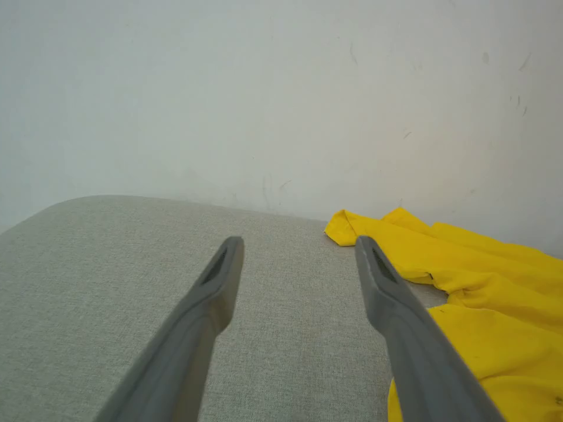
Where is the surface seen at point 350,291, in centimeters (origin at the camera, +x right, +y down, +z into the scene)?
(6.7, 7.9, 28.2)

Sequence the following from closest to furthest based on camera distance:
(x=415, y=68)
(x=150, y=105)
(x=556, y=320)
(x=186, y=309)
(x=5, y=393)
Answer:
1. (x=186, y=309)
2. (x=5, y=393)
3. (x=556, y=320)
4. (x=415, y=68)
5. (x=150, y=105)

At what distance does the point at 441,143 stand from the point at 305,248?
0.32 meters

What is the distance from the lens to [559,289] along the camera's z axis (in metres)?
0.27

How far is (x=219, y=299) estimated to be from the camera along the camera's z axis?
81mm

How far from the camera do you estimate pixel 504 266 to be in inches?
11.41

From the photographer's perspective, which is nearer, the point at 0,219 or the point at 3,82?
the point at 3,82

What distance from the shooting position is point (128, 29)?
44.9cm

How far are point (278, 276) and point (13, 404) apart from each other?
20.4 cm

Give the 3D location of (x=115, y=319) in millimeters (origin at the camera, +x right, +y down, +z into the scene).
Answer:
(-131, 86, 243)

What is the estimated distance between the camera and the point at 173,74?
474 mm

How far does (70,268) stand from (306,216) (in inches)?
14.87

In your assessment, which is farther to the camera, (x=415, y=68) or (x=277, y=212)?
(x=277, y=212)

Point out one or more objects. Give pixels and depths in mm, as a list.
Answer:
- pale wall [312,88]: 456 mm
- garment [522,304]: 248 mm

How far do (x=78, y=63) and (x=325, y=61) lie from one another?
400mm

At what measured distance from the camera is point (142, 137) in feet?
1.76

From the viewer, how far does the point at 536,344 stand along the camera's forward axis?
203 millimetres

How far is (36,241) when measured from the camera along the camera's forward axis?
0.35m
